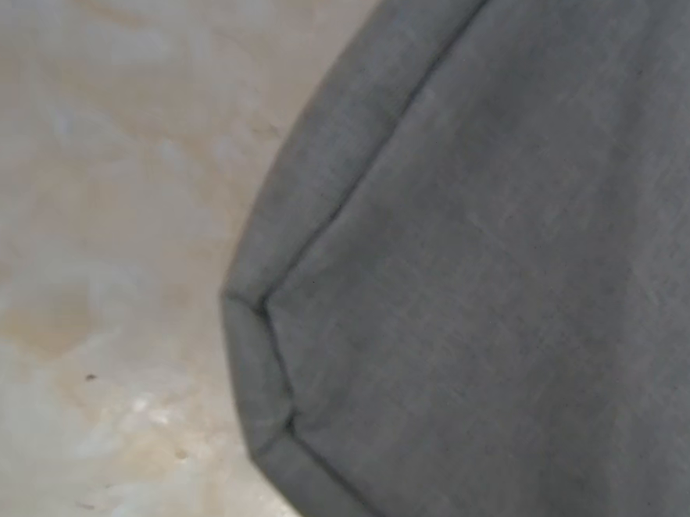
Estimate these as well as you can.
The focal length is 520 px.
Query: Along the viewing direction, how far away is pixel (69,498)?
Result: 15.3 centimeters
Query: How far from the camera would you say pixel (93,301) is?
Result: 15.1 centimeters
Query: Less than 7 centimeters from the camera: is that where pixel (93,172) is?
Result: no
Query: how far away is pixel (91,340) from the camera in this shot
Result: 15.1 centimeters
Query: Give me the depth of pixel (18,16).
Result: 14.8 centimeters
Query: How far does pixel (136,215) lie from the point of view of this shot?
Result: 15.0 centimeters
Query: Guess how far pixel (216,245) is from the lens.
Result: 14.9 centimeters
